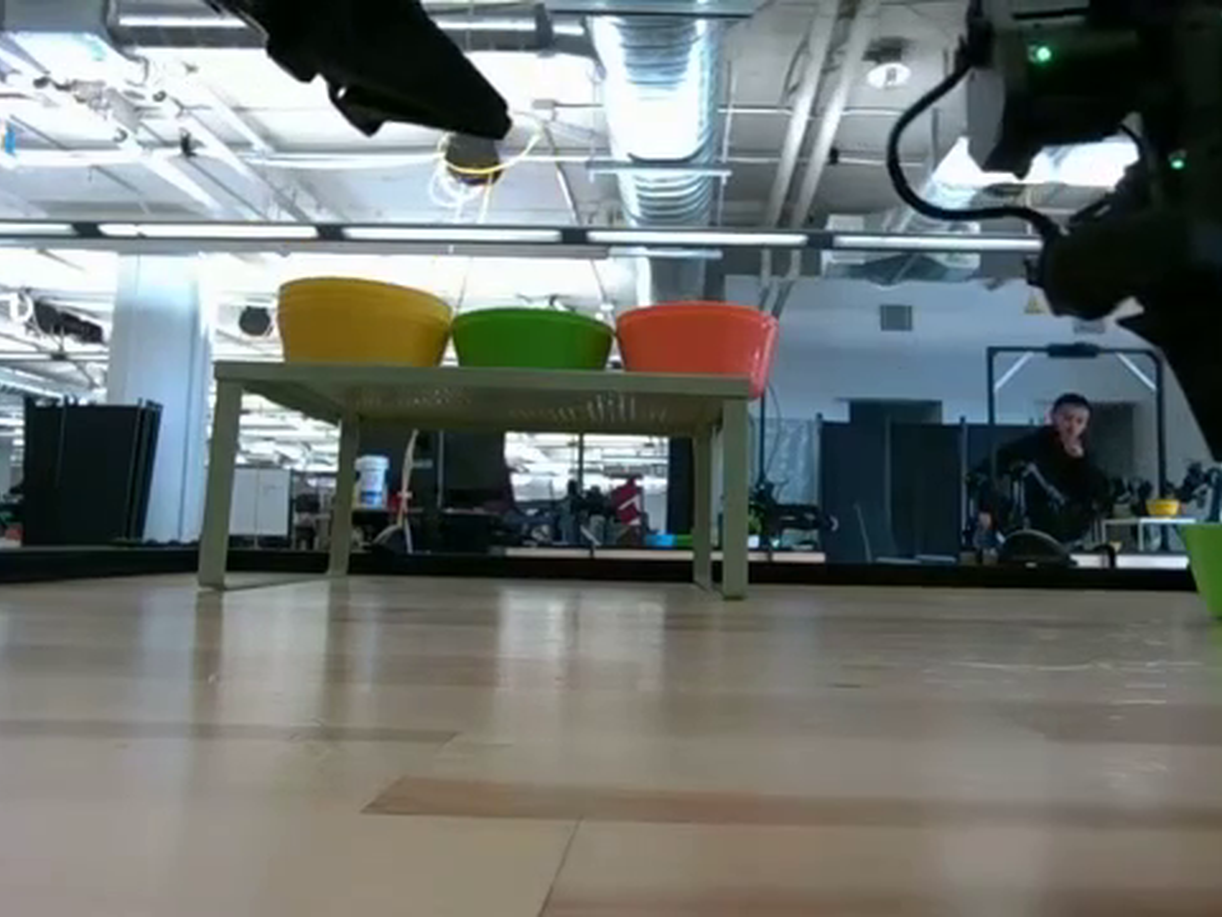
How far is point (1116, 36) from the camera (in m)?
0.368
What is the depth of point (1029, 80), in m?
0.370
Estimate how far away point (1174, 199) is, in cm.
37.6
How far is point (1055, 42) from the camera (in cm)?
36.9
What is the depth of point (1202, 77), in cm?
36.8
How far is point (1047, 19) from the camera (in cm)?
37.9
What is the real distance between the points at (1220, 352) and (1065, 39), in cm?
15.5
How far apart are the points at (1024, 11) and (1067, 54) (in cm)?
4.0
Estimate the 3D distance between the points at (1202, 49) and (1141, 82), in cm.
2.7
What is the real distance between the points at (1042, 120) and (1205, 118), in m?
0.068
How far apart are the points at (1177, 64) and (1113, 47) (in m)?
0.034
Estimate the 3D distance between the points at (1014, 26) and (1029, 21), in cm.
0.9
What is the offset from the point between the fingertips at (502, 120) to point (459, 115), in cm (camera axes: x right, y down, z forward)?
-2.1, -0.5, 0.8
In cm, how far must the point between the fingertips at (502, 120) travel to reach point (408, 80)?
4.3
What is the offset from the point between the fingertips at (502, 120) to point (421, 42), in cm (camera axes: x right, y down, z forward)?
-2.8, -2.1, -2.7
